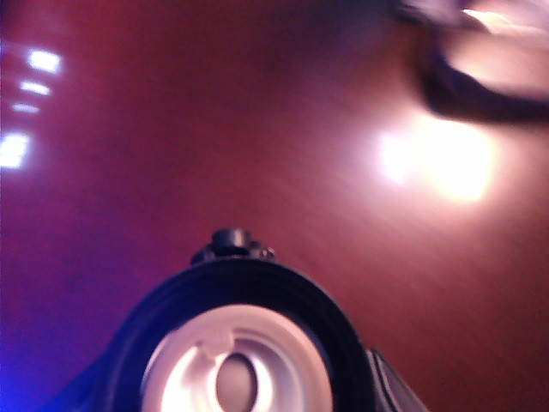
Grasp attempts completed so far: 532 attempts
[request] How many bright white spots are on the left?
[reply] Four spots
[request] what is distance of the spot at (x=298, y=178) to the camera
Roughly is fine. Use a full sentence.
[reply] In camera coordinates, the spot at (x=298, y=178) has a depth of 0.15 meters.
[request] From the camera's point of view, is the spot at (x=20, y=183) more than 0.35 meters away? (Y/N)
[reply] N
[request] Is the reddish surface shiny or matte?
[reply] Shiny
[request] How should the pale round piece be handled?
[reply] Gently
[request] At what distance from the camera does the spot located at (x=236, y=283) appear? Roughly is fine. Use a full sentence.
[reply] From where the picture was taken, the spot located at (x=236, y=283) is about 0.10 meters away.
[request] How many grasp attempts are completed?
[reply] So far, 532 attempts have been completed.
